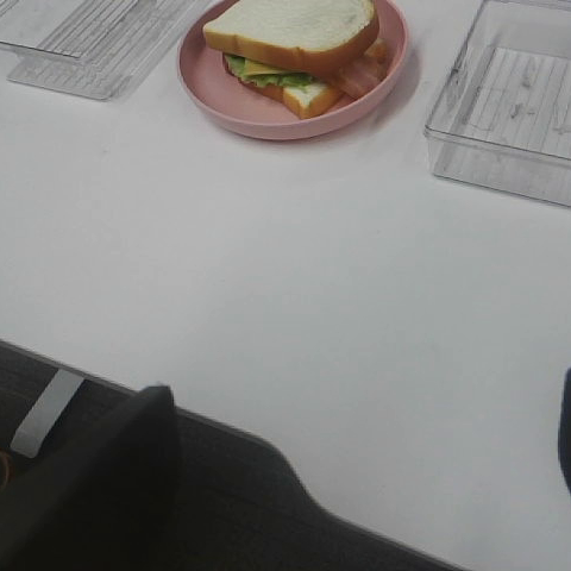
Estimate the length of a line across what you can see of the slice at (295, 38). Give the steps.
Real size ≈ 14.6 cm
Opposite edges: (205, 38), (375, 38)
Size in the image = 375 − 205 = 170 px
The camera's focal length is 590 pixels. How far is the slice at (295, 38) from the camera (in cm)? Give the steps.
Distance = focal length × real size / size in the image = 590 × 14.6 / 170 = 50.7 cm
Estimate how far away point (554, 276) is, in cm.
40.8
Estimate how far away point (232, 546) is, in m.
0.422
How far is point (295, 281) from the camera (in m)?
0.419
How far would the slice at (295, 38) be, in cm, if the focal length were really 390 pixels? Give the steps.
Distance = focal length × real size / size in the image = 390 × 14.6 / 170 = 33.5 cm
